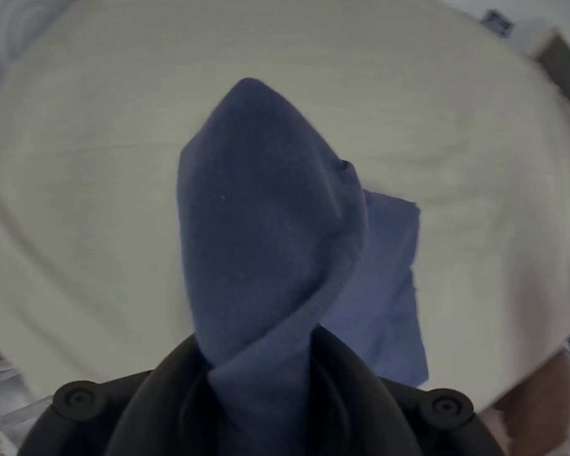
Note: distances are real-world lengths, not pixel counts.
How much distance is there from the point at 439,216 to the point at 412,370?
0.546 feet

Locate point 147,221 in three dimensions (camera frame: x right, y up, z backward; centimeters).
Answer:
(-13.4, 0.5, -20.4)

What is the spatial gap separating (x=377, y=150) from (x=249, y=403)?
0.253m

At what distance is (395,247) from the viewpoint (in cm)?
21.0

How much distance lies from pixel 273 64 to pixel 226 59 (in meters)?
0.065

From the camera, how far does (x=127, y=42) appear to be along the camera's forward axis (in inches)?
10.02

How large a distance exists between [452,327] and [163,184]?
0.345 metres

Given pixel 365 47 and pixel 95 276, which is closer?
pixel 95 276

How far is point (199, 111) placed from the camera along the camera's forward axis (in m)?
0.232

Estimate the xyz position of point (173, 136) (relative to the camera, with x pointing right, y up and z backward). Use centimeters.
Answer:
(-12.1, 10.0, -22.4)

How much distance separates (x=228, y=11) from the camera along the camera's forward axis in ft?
0.928

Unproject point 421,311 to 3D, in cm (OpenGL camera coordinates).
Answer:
(14.0, -8.6, -20.7)

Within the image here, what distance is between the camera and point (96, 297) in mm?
181

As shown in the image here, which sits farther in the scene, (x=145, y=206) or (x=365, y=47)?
(x=365, y=47)

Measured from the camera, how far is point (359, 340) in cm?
18.6

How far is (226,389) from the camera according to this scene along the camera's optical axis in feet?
0.225

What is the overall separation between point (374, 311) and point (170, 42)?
0.447 meters

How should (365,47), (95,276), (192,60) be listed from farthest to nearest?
(365,47), (192,60), (95,276)

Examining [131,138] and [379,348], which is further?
[131,138]

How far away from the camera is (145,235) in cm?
20.0

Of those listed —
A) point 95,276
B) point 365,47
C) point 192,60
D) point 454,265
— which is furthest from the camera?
point 365,47

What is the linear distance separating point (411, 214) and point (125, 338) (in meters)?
0.311

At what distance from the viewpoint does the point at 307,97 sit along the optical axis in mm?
247
